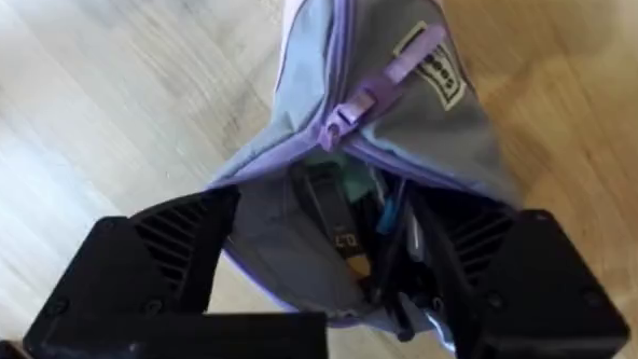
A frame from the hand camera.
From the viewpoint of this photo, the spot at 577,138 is 0.23 meters away.
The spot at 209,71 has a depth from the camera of 0.25 meters.
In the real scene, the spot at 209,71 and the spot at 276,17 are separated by 0.05 meters, point to point.
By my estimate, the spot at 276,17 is 0.23 meters from the camera.
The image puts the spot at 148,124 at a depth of 0.26 meters.
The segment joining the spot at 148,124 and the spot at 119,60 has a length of 0.04 meters.
